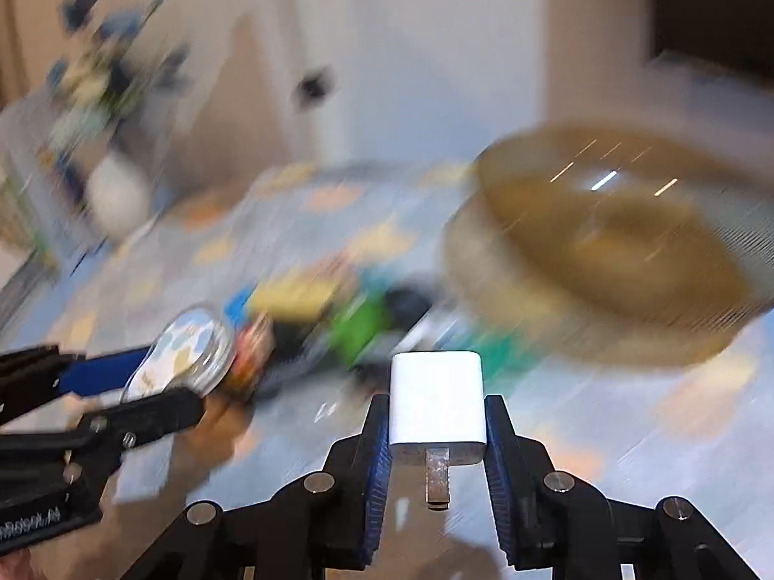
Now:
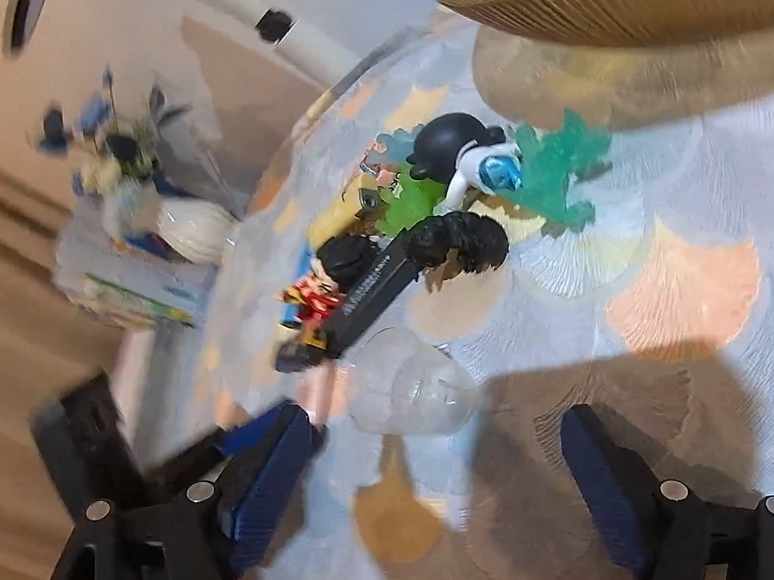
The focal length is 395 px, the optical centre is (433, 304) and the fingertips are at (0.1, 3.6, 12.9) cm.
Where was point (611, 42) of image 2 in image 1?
[563, 283]
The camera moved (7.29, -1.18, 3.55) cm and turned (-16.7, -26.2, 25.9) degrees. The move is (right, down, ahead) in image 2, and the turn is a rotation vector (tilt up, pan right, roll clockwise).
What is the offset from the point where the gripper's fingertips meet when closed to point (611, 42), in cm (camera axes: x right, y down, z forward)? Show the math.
Match in image 1: (563, 283)
Lens distortion: too large to triangulate
Depth: about 11.0 cm
Right of the camera: about 6.5 cm
Down from the camera: about -9.6 cm
From the fingertips = (right, down, depth) - fingertips = (6.5, -9.6, 11.0) - (0.1, 3.6, 12.9) = (6.4, -13.2, -1.9) cm
If I closed now, would that point be between the fingertips? no
